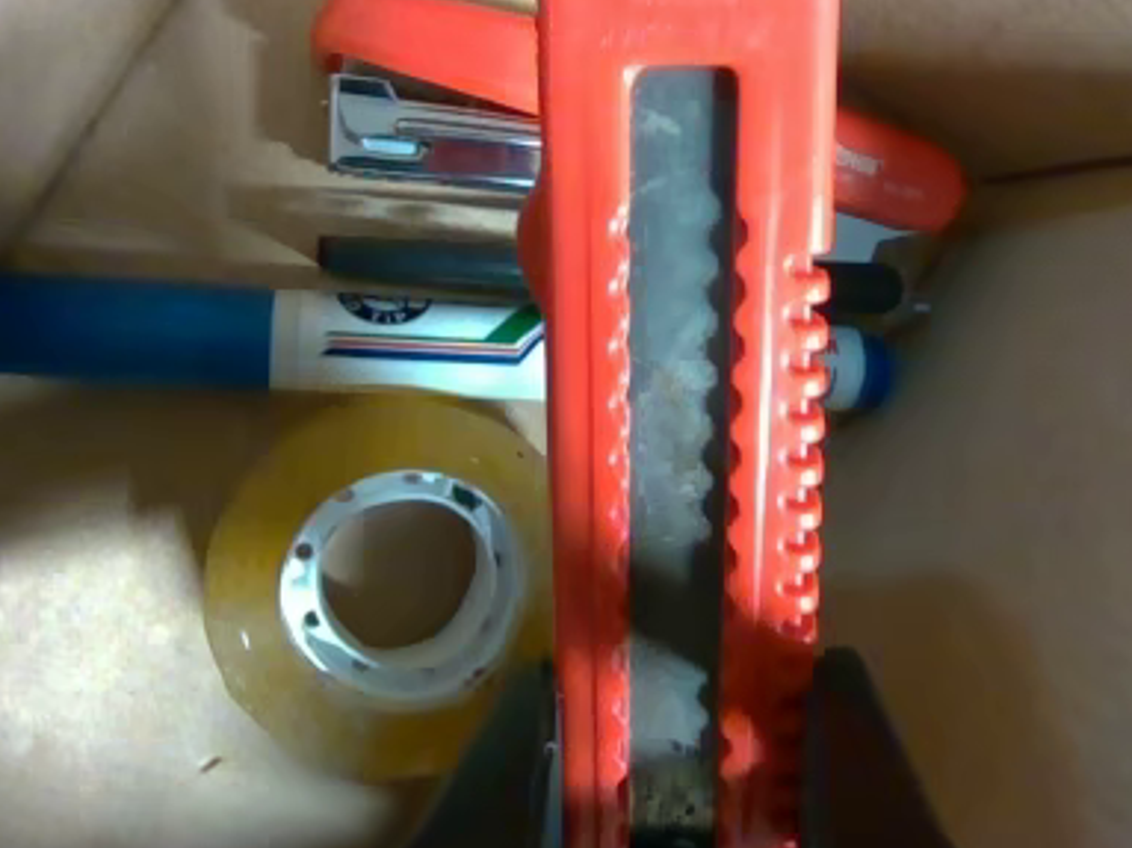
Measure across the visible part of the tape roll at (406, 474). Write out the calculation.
Real size: about 5.7 cm
Edge pixels: (376, 397), (376, 778)
Size in pixels = 778 - 397 = 381 px
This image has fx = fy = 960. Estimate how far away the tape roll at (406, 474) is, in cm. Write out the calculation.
Distance from the camera = focal length * real size / size in pixels = 960 * 5.7 / 381 = 14.4 cm
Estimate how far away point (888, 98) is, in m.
0.171
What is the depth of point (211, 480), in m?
0.147
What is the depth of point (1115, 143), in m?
0.146
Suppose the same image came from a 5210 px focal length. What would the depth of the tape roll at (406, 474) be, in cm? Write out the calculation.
Distance from the camera = focal length * real size / size in pixels = 5210 * 5.7 / 381 = 77.9 cm
